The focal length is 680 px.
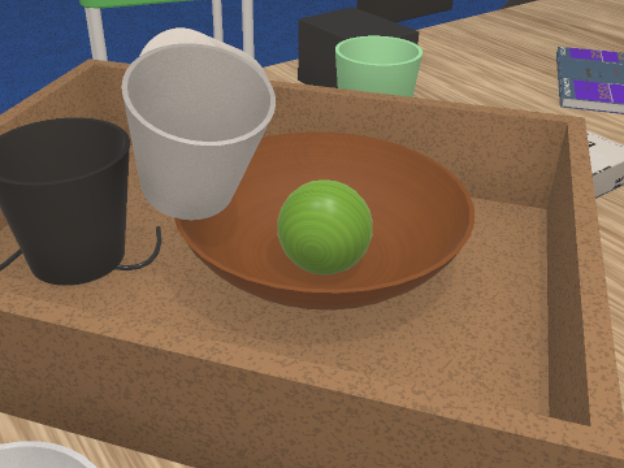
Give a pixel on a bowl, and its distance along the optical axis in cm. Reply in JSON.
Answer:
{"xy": [394, 195], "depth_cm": 49.7}

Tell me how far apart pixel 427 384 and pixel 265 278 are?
123 millimetres

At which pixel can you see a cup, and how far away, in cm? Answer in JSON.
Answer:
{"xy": [200, 111], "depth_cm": 42.9}

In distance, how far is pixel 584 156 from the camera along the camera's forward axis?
0.441 m

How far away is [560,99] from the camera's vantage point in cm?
70.1

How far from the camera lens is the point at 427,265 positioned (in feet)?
1.409

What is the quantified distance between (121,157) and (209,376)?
16.7cm

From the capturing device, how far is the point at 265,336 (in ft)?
1.317

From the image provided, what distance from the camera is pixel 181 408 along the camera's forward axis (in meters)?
0.308

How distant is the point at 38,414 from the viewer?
0.343 metres

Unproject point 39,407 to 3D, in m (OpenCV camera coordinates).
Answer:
(-0.137, 0.087, 0.340)

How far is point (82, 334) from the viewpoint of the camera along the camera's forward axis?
0.299 metres

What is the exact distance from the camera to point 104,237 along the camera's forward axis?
41.8cm

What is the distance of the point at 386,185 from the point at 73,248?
0.225 m

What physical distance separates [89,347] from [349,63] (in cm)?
31.1

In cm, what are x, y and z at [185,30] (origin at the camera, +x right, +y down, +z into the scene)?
(-8.3, -13.3, 43.6)
